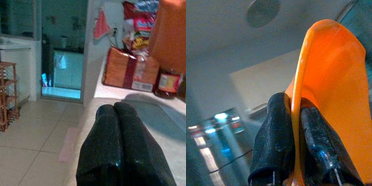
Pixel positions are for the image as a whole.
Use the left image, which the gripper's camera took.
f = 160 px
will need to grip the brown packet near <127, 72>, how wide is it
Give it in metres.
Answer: 0.103 metres
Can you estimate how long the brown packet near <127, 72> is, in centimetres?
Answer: 16.2 centimetres
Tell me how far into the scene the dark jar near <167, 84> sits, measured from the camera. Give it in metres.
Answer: 0.468 metres
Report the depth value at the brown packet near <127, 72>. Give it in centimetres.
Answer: 51.2 centimetres
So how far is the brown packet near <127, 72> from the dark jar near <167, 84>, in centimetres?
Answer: 12.4 centimetres
